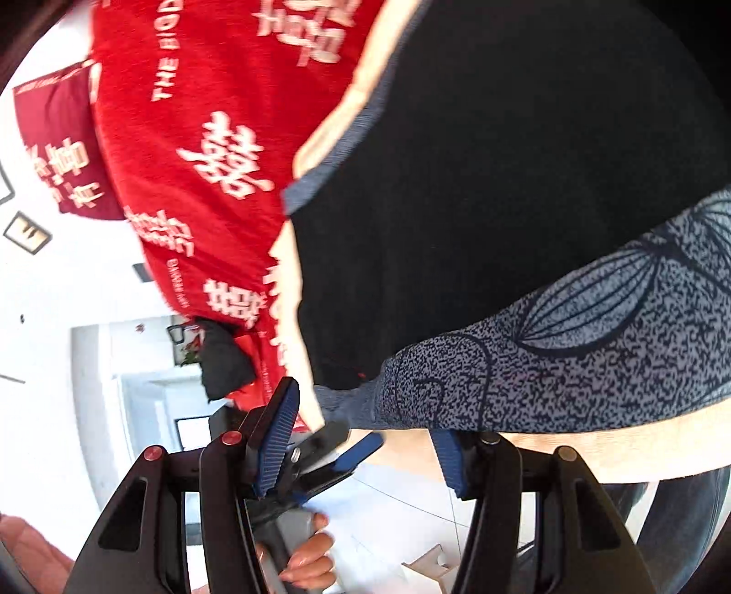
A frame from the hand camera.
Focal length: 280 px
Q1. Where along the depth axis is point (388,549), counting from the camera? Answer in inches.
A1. 48.8 inches.

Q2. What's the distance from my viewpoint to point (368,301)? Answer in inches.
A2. 9.2 inches.

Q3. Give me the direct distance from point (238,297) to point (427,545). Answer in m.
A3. 1.427 metres.

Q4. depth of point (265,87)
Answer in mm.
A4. 310 millimetres.

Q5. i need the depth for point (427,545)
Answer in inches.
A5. 36.6 inches.

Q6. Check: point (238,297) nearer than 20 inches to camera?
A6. Nope.

